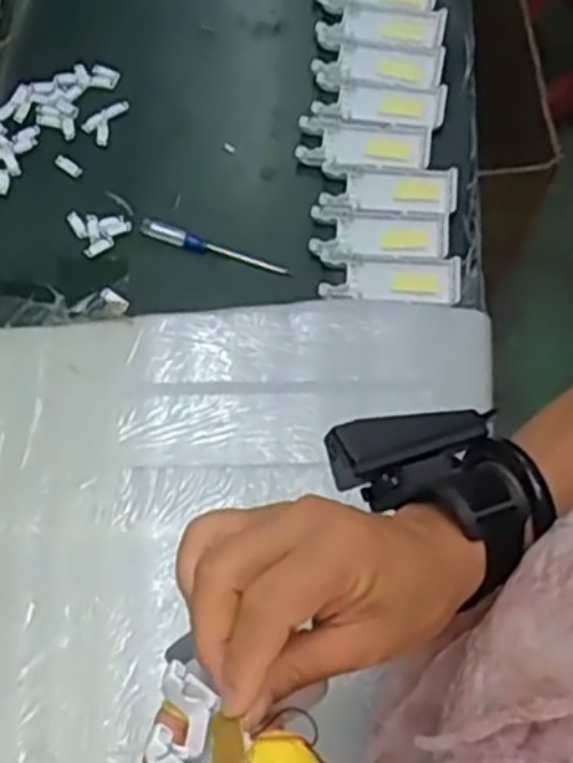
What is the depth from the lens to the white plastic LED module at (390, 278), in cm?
64.6
